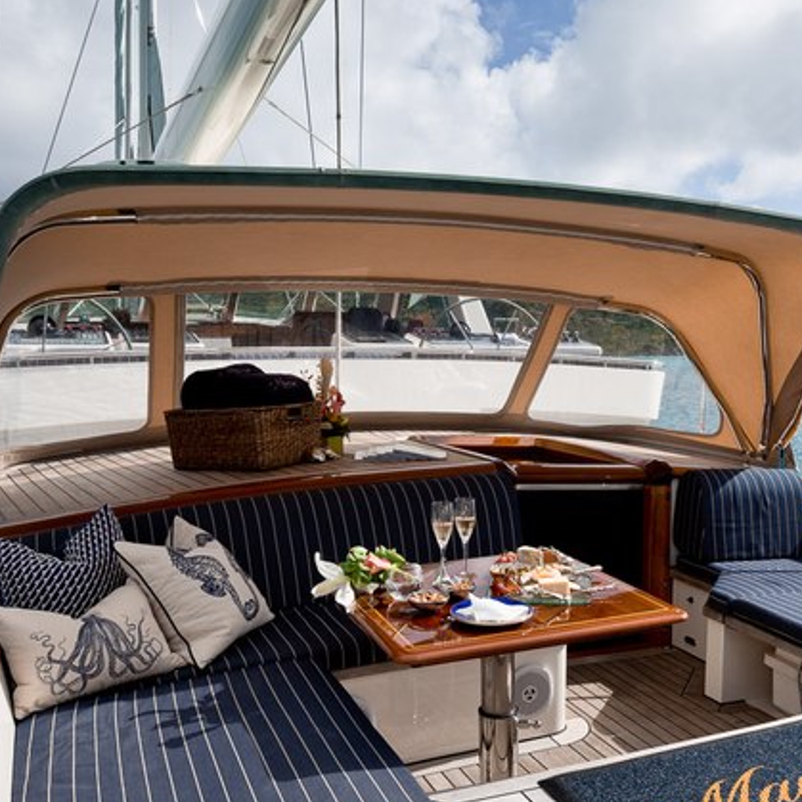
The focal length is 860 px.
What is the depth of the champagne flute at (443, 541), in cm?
264.8
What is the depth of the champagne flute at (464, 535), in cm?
265.0
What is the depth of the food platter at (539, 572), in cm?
268.6
